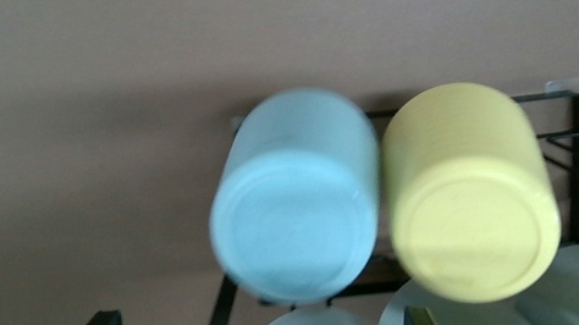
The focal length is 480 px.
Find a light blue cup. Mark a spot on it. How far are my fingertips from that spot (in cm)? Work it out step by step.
Where the fingertips would meet: pixel (266, 317), depth ≈ 16.4 cm
Light blue cup: pixel (292, 200), depth ≈ 15.8 cm
Ahead = object depth − fingertip depth = 15.8 − 16.4 = -0.6 cm
Right of the fingertips ≈ 0.9 cm
Down from the fingertips ≈ -4.1 cm
Straight-line distance = √(ahead² + right² + down²) = √((-0.6)² + 0.9² + (-4.1)²) = 4.2 cm
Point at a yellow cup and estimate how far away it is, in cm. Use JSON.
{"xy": [469, 196], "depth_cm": 15.9}
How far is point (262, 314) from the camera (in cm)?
35.2
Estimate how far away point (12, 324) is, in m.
0.353
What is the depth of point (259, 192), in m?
0.158
